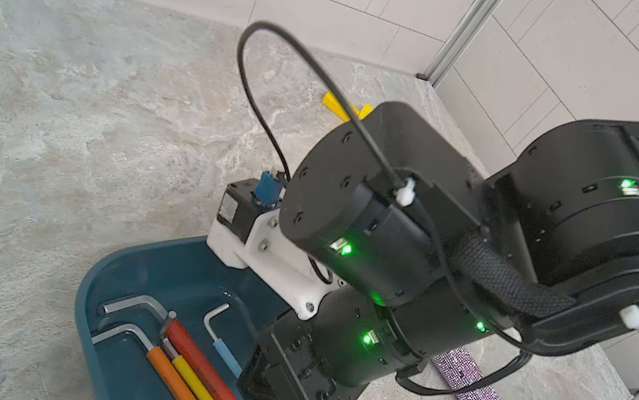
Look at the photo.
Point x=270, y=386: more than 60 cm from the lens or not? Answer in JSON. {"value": false}
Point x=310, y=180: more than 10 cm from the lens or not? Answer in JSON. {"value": true}
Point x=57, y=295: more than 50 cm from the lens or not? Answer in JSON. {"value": false}
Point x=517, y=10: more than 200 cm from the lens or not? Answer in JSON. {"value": false}
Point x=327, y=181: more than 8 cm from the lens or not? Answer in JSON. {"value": true}
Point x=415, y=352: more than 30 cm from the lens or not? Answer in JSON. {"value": false}
